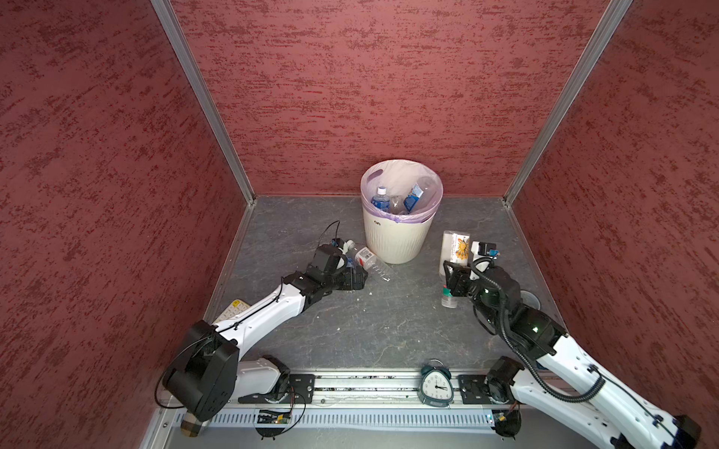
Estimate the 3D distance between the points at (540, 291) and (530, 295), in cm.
8.6
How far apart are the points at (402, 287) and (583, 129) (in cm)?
77.2
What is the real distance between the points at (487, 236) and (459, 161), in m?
0.328
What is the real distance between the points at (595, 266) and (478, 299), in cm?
47.7
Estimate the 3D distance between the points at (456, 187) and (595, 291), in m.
0.626
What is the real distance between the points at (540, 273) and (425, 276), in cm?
46.6
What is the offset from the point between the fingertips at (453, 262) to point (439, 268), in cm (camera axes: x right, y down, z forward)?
-3.3, 2.0, 2.0
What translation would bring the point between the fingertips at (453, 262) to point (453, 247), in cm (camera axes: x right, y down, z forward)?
-0.8, -4.2, -2.2
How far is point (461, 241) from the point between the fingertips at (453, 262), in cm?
6.4
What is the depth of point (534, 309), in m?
0.540
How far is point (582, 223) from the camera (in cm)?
85.1
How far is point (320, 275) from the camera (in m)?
0.658
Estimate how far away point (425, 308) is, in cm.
91.3
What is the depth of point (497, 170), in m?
1.154
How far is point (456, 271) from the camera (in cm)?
64.4
